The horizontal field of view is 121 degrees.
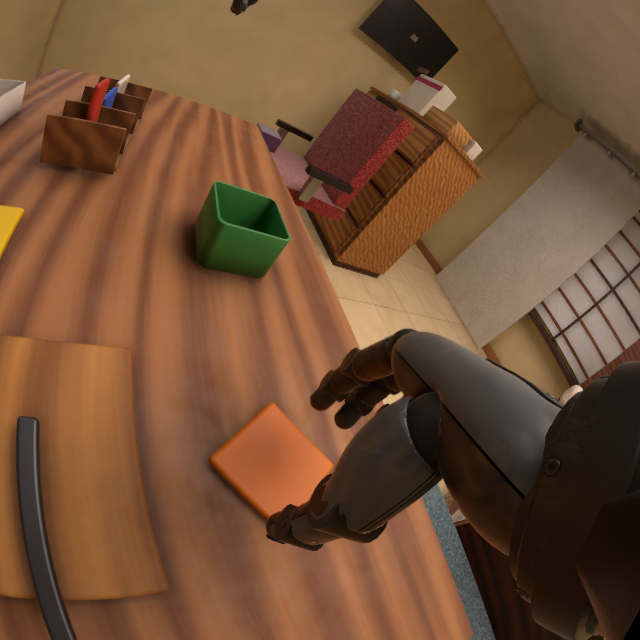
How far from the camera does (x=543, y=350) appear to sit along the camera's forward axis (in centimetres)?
276.1

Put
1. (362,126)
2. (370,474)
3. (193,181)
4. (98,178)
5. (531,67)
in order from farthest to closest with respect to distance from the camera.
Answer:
(531,67) > (362,126) > (193,181) > (98,178) > (370,474)

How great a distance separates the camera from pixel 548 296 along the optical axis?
271.3 centimetres

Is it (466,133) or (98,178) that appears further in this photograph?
(466,133)

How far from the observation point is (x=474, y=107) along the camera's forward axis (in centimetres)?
270.9

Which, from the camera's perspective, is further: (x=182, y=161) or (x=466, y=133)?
(x=466, y=133)

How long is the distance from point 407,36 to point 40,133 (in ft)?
9.980

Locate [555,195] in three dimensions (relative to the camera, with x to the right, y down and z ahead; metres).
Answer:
(2.613, -1.382, 2.449)

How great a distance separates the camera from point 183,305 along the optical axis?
0.244 meters

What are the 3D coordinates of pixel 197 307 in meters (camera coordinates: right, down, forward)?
(-0.108, -0.011, 0.252)

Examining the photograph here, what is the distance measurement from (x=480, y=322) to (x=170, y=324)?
138.78 inches

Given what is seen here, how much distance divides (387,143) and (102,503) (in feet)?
5.433

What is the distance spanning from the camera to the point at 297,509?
0.110 meters

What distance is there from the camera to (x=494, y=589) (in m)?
0.549

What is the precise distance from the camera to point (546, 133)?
265.3 cm

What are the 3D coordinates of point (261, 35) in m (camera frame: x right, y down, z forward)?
(-0.477, -2.321, 1.665)

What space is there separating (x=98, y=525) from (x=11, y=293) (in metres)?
0.176

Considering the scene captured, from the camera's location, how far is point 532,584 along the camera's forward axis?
3.1cm

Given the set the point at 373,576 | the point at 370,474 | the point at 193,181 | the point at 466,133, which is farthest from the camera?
the point at 466,133

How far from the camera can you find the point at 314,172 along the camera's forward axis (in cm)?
130.7

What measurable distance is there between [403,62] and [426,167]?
149.9 centimetres

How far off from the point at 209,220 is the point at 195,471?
217 mm

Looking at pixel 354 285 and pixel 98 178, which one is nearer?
pixel 98 178
